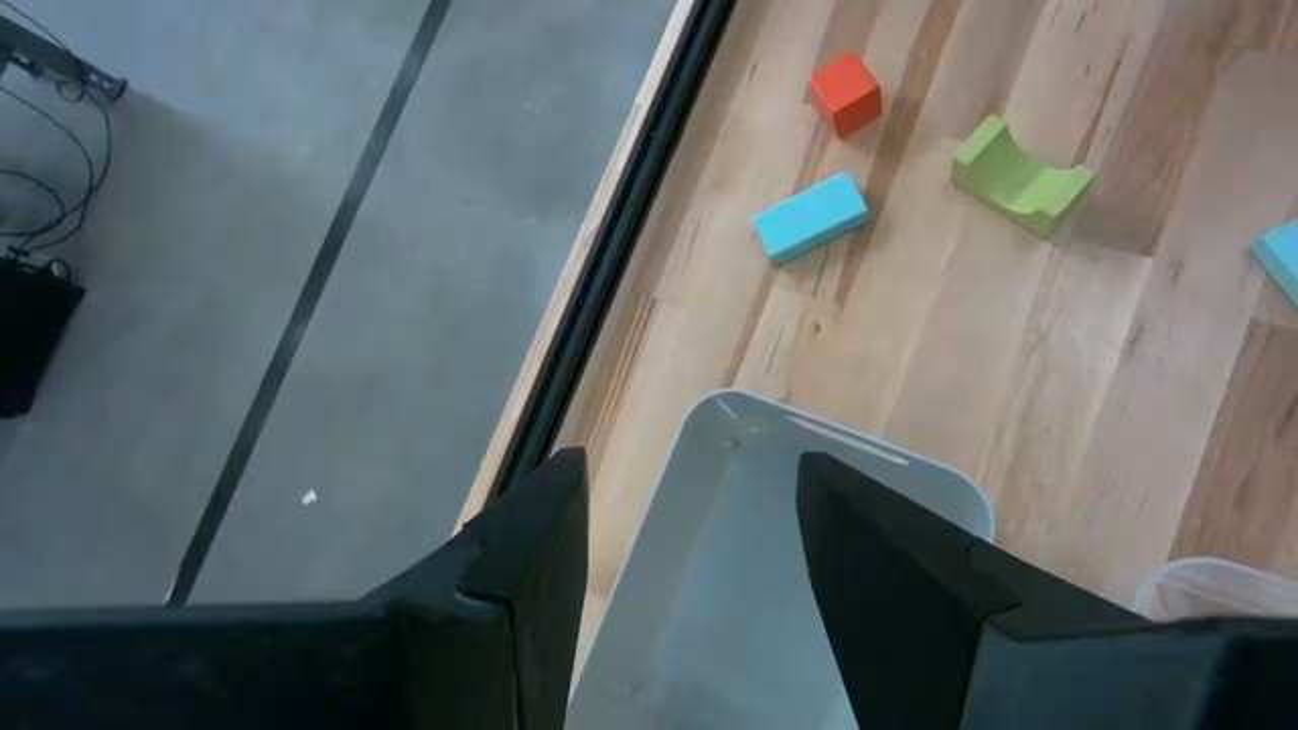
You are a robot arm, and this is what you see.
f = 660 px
Prompt: Confirm or deny: the cyan block at column 826, row 209 is wider than 20 millimeters. (yes/no)
Response: Yes

Prompt: How long is the cyan block at column 826, row 209 in reality? I need it in millimetres.
Response: ~60 millimeters

Prompt: I want to know how far the red cube at column 844, row 84 is from the camera. I need it in millimetres.
Response: ~372 millimeters

